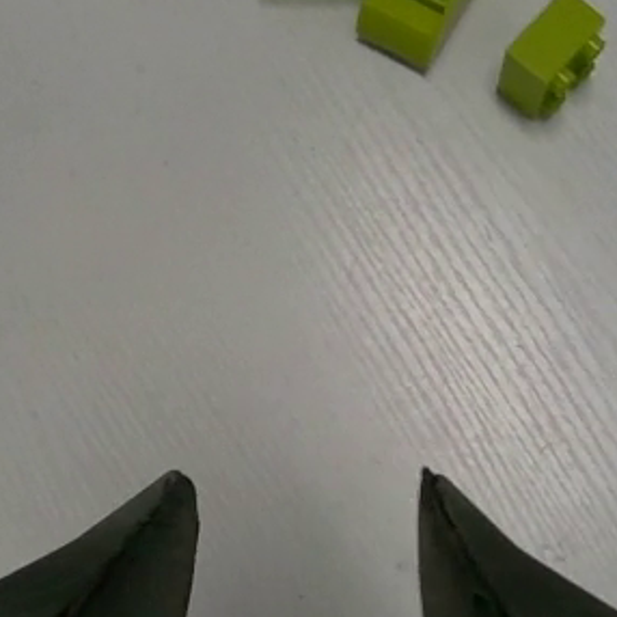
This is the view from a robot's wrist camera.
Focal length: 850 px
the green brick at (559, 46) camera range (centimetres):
29.0
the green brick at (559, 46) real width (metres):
0.026
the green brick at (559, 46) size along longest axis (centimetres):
4.1
